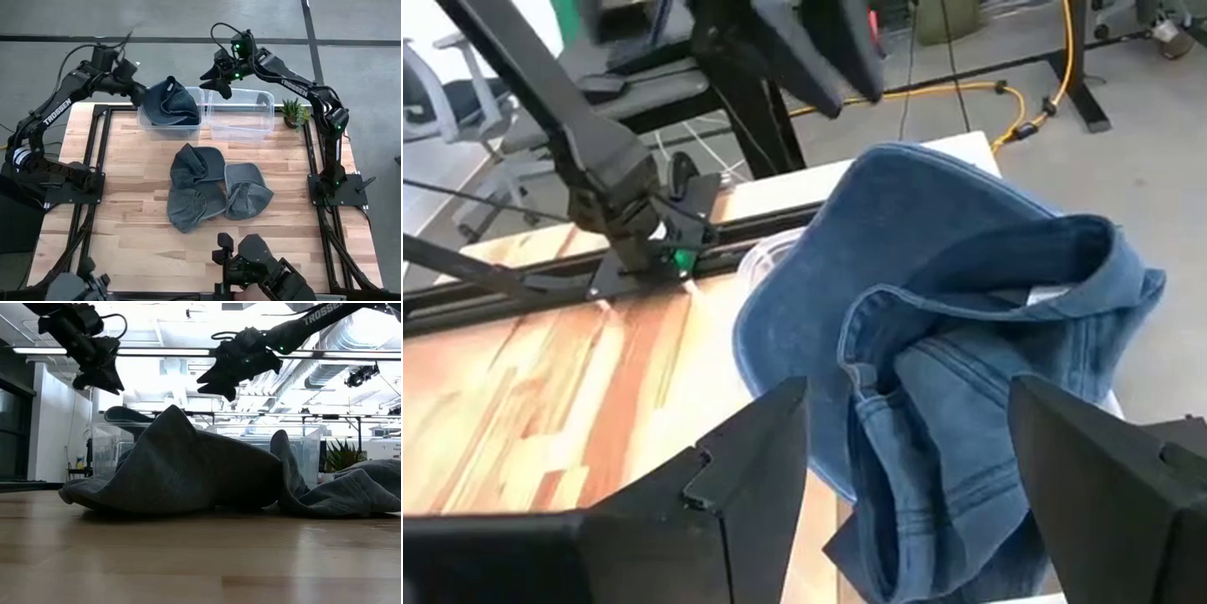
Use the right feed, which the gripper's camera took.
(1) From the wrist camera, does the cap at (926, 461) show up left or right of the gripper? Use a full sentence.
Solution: For alignment with the cap at (926, 461), the direction of travel is right.
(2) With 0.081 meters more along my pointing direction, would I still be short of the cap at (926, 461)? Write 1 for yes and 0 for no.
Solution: 1
